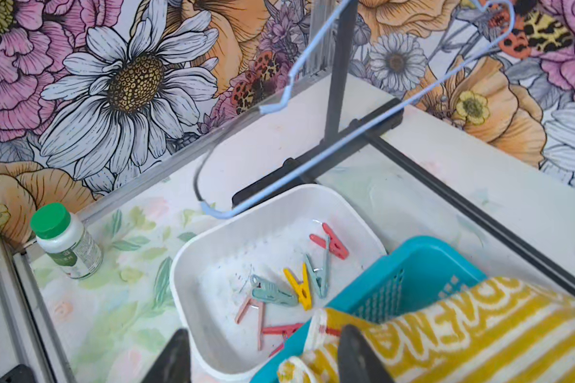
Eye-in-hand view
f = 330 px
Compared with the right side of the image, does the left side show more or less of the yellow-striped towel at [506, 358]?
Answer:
less
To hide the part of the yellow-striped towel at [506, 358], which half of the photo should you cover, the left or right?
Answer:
right
